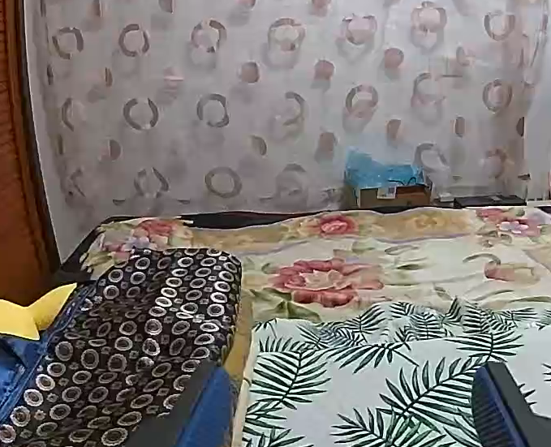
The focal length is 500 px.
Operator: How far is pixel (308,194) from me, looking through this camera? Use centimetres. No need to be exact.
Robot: Estimated at 216 cm.
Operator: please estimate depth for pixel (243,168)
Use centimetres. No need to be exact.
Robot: I'd estimate 212 cm.
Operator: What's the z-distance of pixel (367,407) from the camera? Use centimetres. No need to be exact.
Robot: The depth is 39 cm.
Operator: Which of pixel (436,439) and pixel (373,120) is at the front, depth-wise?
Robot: That would be pixel (436,439).
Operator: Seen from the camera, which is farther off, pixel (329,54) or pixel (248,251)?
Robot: Pixel (329,54) sits farther back.
